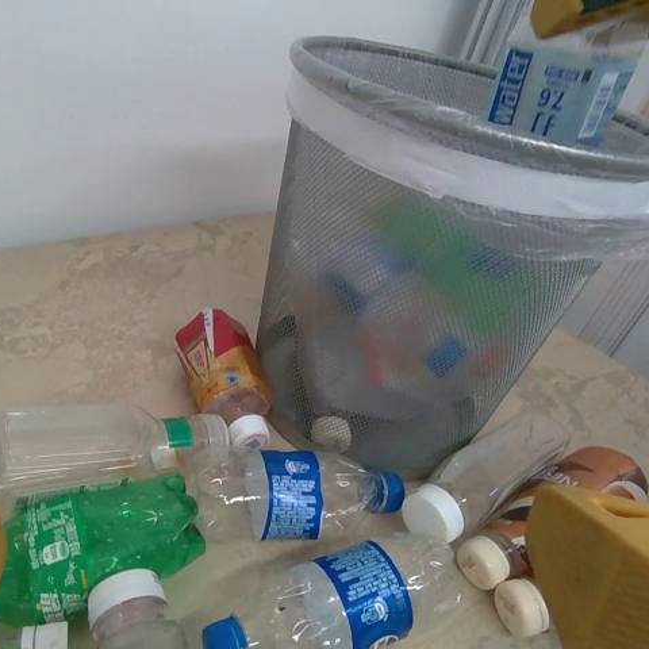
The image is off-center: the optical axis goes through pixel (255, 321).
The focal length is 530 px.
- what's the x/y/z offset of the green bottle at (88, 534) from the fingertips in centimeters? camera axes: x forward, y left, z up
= 21.1, 9.8, -9.0
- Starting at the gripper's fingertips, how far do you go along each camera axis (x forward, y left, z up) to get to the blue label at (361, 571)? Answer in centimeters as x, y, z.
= 20.6, -6.0, -10.9
